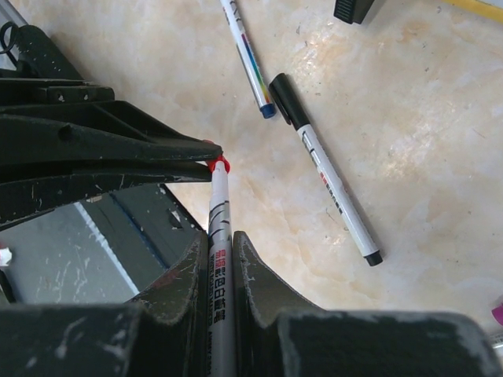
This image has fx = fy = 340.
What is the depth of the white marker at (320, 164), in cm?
22.4
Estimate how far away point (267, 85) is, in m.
0.251
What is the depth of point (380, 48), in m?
0.202
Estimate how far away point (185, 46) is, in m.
0.296
